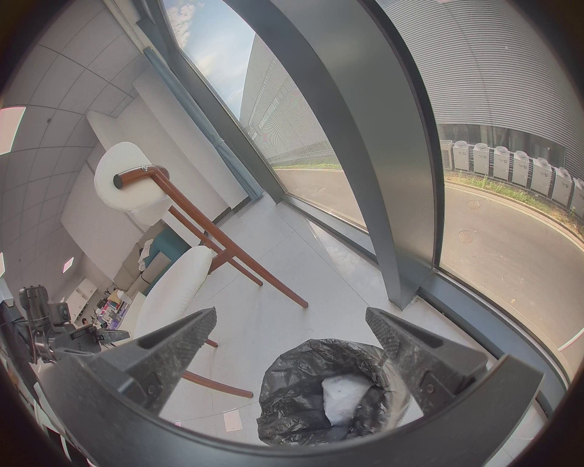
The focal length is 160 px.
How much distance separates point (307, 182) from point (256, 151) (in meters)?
0.769

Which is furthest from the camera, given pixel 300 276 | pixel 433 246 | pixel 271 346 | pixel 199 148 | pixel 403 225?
pixel 199 148

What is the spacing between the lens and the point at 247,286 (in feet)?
3.023

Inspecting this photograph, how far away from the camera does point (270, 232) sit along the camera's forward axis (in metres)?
1.287

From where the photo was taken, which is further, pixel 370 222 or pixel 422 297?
pixel 422 297

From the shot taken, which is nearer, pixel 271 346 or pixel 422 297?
pixel 422 297

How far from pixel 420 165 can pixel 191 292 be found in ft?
1.641

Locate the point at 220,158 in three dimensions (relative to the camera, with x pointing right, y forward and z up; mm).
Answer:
(-1037, 2049, 1087)

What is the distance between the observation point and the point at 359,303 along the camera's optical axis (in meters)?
0.494

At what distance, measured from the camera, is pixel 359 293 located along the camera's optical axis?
52.0cm

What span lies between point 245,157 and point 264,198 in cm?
83.5

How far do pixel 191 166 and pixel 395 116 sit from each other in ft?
8.525

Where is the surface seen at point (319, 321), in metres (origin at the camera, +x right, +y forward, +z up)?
(0.102, 0.529, -0.321)

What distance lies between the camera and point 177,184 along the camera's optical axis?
2.009 m

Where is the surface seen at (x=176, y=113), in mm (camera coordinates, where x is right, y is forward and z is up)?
(-1588, 1535, 1660)

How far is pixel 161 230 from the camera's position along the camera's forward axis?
2.094m

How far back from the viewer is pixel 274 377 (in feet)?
0.763

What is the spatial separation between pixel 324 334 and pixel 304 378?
0.275 m

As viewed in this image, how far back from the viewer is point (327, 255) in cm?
75.3

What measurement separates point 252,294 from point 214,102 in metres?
1.580

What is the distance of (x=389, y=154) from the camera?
15.6cm

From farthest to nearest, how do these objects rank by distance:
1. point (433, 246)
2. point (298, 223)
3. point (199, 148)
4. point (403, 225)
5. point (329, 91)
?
point (199, 148)
point (298, 223)
point (433, 246)
point (403, 225)
point (329, 91)

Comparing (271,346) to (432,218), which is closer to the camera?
(432,218)
